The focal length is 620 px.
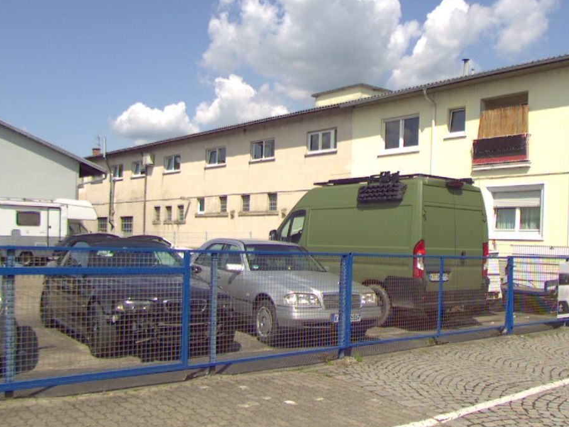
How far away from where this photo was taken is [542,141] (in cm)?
2051

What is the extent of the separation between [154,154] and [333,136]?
1571 cm

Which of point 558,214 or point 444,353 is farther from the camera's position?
point 558,214

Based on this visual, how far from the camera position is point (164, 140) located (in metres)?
37.8

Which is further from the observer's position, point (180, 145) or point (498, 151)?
point (180, 145)

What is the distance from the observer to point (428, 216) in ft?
33.7

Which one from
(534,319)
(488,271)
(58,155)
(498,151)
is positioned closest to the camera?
(488,271)

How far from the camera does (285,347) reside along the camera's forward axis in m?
8.35

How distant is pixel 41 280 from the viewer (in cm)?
518

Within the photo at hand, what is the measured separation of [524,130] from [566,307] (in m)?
10.7

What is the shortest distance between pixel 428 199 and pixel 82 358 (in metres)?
5.98

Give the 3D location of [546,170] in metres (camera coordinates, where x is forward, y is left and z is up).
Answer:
(20.34, -8.44, 1.32)

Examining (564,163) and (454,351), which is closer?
(454,351)

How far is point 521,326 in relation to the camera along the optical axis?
36.6ft

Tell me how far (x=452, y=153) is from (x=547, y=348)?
1506 cm

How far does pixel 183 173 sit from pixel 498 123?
20.6 m

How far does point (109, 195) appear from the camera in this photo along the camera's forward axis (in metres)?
44.7

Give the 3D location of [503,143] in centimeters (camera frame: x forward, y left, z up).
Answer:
(2124, -737, 224)

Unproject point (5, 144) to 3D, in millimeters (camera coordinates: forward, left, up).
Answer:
(32562, 14499, 3431)

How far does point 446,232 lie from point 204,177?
26.1 meters

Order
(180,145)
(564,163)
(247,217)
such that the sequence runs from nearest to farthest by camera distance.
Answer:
1. (564,163)
2. (247,217)
3. (180,145)

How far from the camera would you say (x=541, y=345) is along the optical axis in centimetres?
912

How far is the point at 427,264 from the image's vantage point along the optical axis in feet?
33.6
